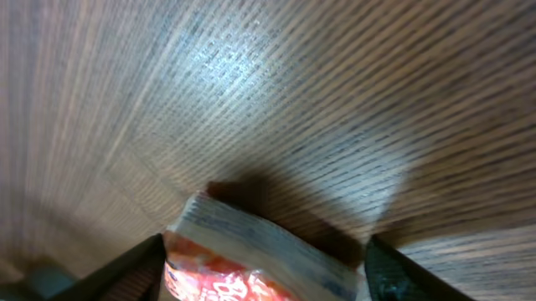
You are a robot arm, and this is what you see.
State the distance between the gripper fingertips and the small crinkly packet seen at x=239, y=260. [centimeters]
The fingertips are 1.1 centimeters from the small crinkly packet seen at x=239, y=260.
